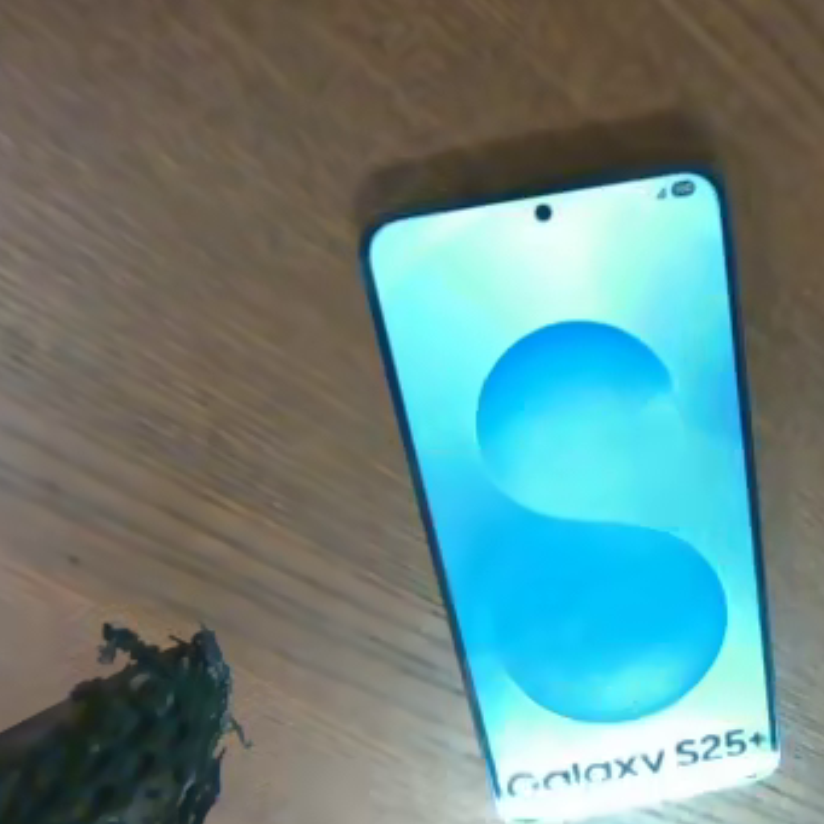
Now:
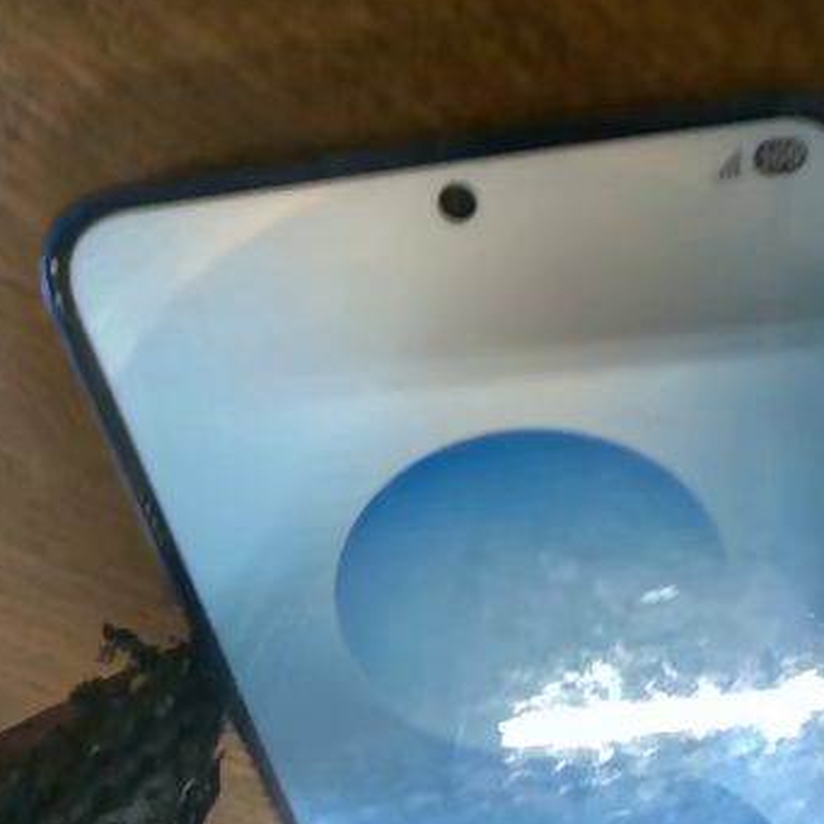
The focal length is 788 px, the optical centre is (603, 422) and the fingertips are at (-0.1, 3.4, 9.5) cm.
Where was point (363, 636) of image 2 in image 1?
[488, 442]
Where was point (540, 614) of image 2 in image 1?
[581, 437]
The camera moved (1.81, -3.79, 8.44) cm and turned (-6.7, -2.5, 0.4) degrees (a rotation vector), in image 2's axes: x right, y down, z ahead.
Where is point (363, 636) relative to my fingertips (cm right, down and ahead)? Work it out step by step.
Same point in image 1: (488, 442)
Lens distortion: small
Without the rotation = (488, 442) rotated by (6.7, 2.5, -0.4) degrees = (522, 350)
Disparity in y = 350 - 636 = -286 px
Pixels from centre = 350 - 422 = -72 px
Depth = (focal length * move down - pixels from centre * move ahead) / disparity = (788 * (-3.79) - (-72) * 8.44) / (-286) = (-2986.52 - (-607.68)) / (-286) = -2378.84 / (-286) = 8.3 cm
Right of the camera = (x - centre x) * depth / focal length = (363 - 603) * 8.3 / 788 = -2.5 cm
Down from the camera = (y - centre y) * depth / focal length = (636 - 422) * 8.3 / 788 = 2.3 cm
From the fingertips = (right, down, depth) - fingertips = (-2.5, 2.3, 8.3) - (-0.1, 3.4, 9.5) = (-2.4, -1.1, -1.2) cm
Between the fingers? maybe
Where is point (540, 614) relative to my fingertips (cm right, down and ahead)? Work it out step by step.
Same point in image 1: (581, 437)
Lens distortion: small
Without the rotation = (581, 437) rotated by (6.7, 2.5, -0.4) degrees = (615, 345)
Disparity in y = 345 - 614 = -269 px
Pixels from centre = 345 - 422 = -77 px
Depth = (focal length * move down - pixels from centre * move ahead) / disparity = (788 * (-3.79) - (-77) * 8.44) / (-269) = (-2986.52 - (-649.88)) / (-269) = -2336.64 / (-269) = 8.7 cm
Right of the camera = (x - centre x) * depth / focal length = (540 - 603) * 8.7 / 788 = -0.7 cm
Down from the camera = (y - centre y) * depth / focal length = (614 - 422) * 8.7 / 788 = 2.1 cm
From the fingertips = (right, down, depth) - fingertips = (-0.7, 2.1, 8.7) - (-0.1, 3.4, 9.5) = (-0.6, -1.3, -0.8) cm
Between the fingers? maybe
